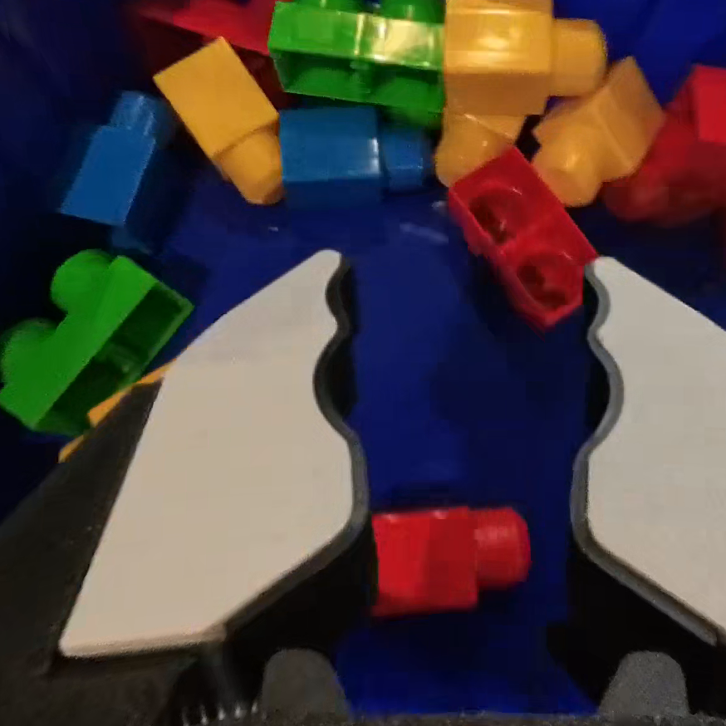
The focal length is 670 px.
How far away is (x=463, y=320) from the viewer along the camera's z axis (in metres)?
0.28

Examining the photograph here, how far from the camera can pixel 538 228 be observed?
0.775 feet

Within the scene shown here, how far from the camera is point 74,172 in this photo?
26.4cm

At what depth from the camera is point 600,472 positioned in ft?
0.25

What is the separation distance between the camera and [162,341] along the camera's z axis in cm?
27.8

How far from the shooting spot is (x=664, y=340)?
9.4 centimetres

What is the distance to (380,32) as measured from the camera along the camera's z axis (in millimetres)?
233

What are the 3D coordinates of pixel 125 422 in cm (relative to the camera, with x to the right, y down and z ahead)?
(-2.9, 0.7, 9.2)

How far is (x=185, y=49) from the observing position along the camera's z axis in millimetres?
279

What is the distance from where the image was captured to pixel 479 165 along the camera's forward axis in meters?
0.26
